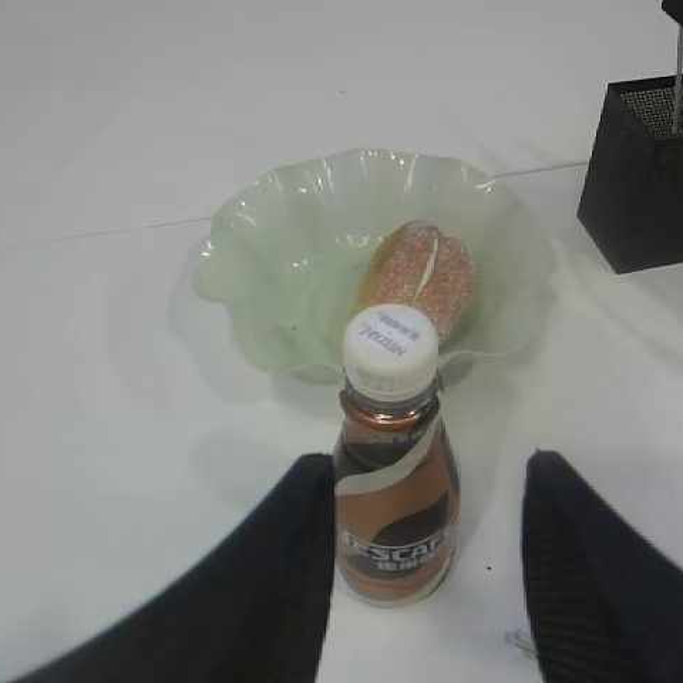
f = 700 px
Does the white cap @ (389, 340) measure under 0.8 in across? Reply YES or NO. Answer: NO
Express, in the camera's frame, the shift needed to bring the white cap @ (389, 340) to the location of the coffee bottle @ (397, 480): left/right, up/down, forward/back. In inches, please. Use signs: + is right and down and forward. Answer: [0.1, 2.1, 1.2]
